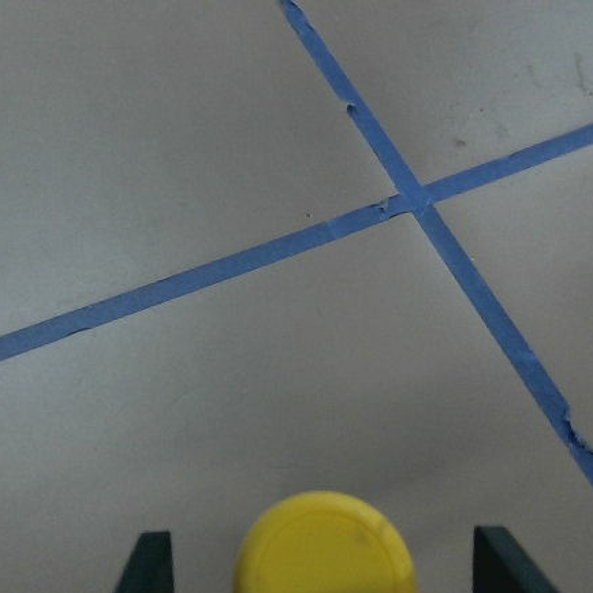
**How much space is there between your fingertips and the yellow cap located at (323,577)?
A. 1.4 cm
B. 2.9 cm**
B. 2.9 cm

